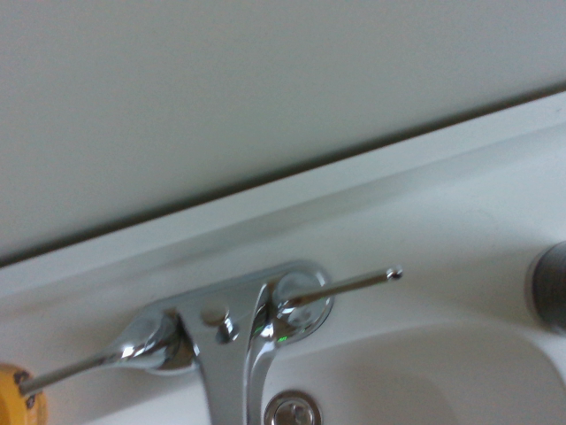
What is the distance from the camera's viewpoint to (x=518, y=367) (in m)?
0.35

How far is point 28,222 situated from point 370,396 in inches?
10.52

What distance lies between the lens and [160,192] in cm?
38.5

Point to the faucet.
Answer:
(240, 328)

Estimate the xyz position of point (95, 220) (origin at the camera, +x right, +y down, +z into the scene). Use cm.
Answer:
(-13.7, 1.0, 39.3)

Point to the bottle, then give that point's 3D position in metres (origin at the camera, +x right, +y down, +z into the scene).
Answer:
[549,284], at (0.170, 0.049, 0.347)

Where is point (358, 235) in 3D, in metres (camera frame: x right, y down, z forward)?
(0.051, 0.020, 0.368)

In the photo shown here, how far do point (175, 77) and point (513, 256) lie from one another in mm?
247

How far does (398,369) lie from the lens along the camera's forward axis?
35.5 centimetres

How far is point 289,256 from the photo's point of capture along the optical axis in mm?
372

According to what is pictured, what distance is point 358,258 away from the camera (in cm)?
36.7

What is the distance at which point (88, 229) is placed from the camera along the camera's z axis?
398 millimetres

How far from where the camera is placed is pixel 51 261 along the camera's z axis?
0.38m

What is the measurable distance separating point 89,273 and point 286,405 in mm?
166

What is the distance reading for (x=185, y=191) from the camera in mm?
387

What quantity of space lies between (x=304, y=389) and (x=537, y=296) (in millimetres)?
163
